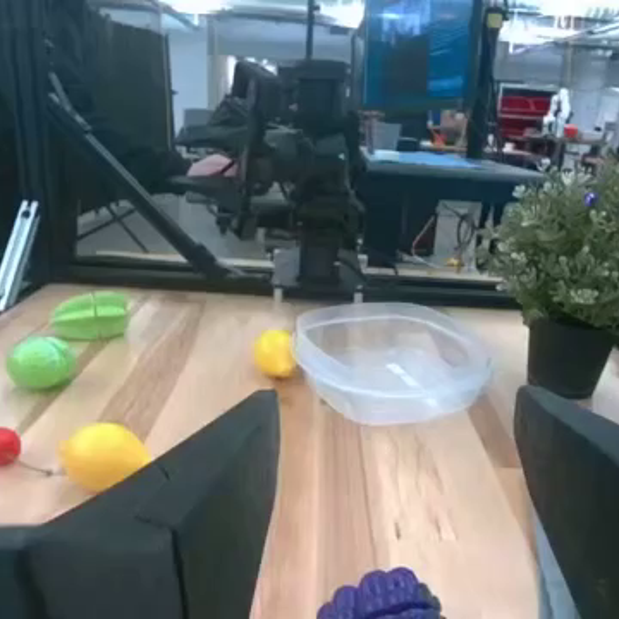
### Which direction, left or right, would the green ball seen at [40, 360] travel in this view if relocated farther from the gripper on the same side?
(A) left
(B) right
A

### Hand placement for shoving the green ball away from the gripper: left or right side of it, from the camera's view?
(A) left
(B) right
B

